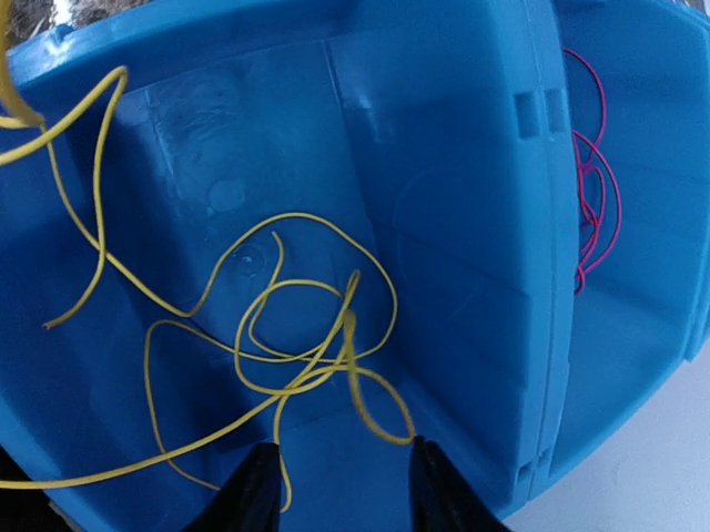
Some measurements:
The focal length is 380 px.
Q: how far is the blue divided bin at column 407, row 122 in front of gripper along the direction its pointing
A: 6.6 cm
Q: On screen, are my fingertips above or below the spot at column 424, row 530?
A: above
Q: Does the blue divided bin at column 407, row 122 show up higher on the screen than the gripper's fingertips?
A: yes
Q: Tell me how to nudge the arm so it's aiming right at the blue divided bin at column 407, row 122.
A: 2.0 cm to the right, 7.9 cm up
